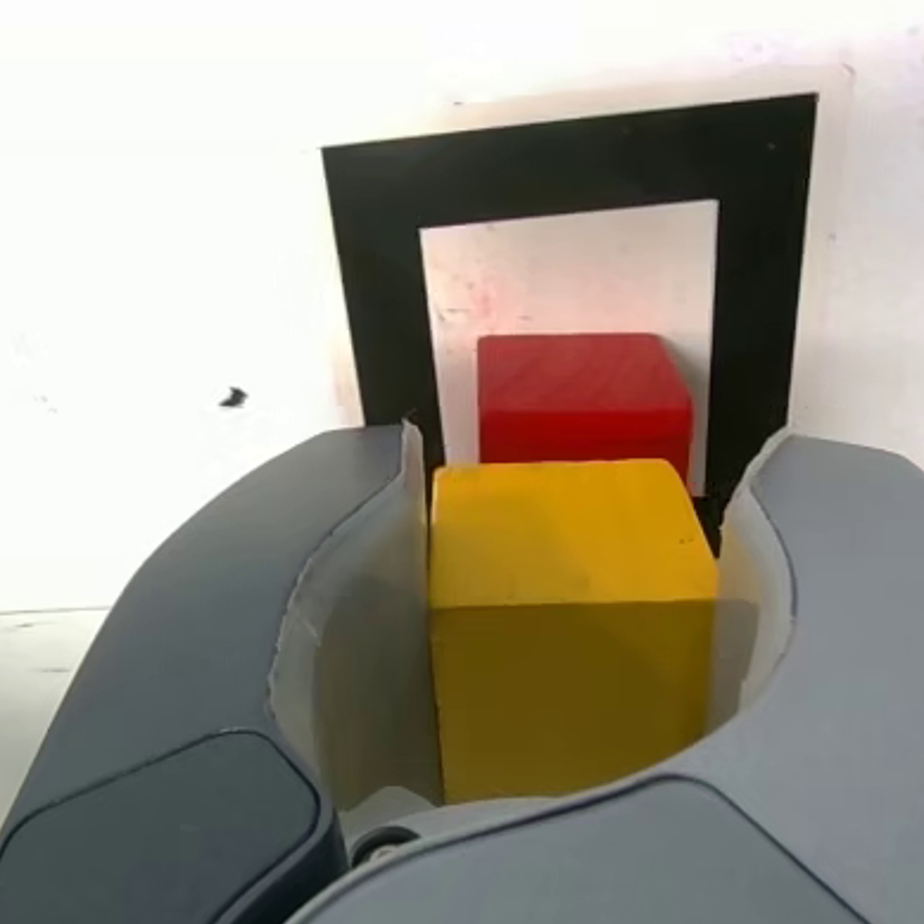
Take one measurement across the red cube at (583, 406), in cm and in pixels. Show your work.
Physical size ~ 4.0 cm
Edge pixels: (478, 406), (692, 406)
Size in the image = 692 - 478 = 214 px
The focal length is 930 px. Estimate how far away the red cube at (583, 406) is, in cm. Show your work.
Distance = focal length * physical size / size in the image = 930 * 4.0 / 214 = 17.4 cm
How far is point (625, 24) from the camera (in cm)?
17.4
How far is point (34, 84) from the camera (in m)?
0.184
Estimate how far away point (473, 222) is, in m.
0.194
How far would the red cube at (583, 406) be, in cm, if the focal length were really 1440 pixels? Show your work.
Distance = focal length * physical size / size in the image = 1440 * 4.0 / 214 = 26.9 cm
